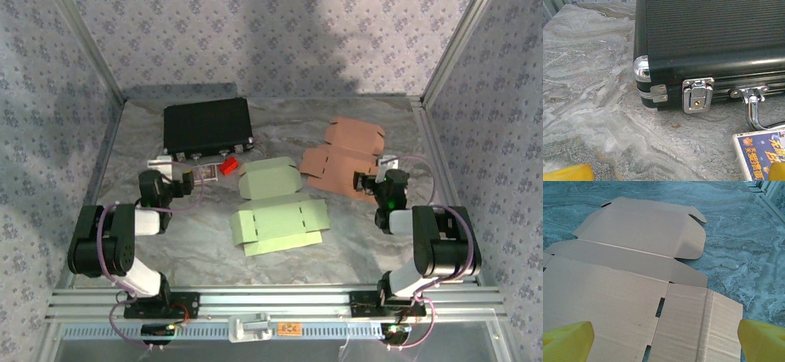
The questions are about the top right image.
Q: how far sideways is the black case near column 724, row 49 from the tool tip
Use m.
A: right 0.036m
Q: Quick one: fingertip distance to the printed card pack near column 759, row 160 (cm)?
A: 7.5cm
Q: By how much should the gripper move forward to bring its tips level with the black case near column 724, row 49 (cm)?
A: 8.0cm
